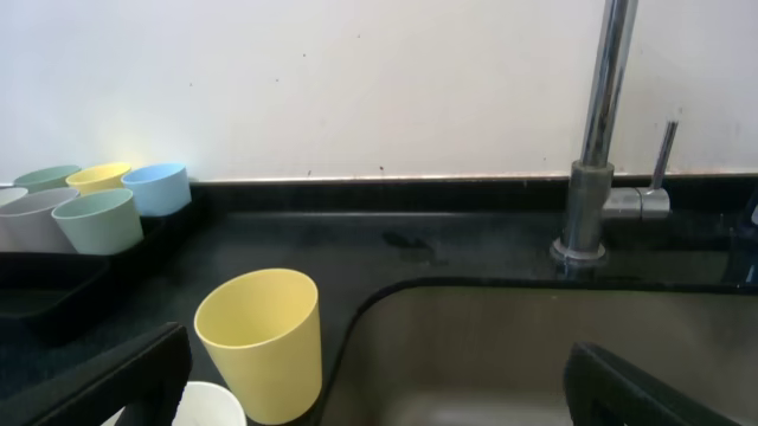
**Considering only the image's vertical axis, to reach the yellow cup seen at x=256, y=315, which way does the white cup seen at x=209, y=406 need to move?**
up

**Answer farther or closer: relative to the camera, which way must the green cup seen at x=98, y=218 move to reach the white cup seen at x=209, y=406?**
closer

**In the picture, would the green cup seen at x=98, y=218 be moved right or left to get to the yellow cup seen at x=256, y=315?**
right

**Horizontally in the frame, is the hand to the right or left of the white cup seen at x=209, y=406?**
right

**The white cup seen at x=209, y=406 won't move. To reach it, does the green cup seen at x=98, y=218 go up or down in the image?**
down

